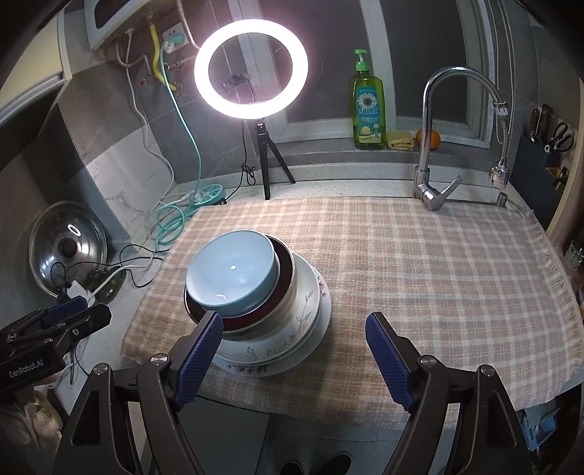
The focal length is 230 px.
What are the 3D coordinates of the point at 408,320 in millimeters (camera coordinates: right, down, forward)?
(162, 93, 279)

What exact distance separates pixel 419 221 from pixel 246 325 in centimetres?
37.5

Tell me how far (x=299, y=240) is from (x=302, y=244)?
15 millimetres

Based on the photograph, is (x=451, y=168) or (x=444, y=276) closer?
(x=444, y=276)

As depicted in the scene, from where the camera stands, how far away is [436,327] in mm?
258

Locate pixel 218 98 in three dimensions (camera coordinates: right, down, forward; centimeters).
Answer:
(-17.5, -36.5, 41.8)

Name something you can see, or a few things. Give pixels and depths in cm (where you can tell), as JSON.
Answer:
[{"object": "dark red-lined bowl", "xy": [287, 292], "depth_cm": 22.7}, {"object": "light blue bowl", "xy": [234, 270], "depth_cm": 25.5}, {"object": "faucet", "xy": [433, 198], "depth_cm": 38.6}, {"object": "knife holder", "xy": [535, 170]}, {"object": "green soap bottle", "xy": [369, 106], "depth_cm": 44.8}]

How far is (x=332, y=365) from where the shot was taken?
263mm

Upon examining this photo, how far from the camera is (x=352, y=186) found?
583 mm

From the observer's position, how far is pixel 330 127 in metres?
0.624

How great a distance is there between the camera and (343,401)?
228 millimetres

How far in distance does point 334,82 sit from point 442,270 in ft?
1.944

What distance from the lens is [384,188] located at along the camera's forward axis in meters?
0.554

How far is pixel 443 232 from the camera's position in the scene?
0.367 m

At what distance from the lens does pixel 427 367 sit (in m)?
0.066

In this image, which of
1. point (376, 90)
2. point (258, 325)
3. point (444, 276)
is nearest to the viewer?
point (258, 325)

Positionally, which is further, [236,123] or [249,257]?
[236,123]

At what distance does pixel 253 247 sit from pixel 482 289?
0.365m
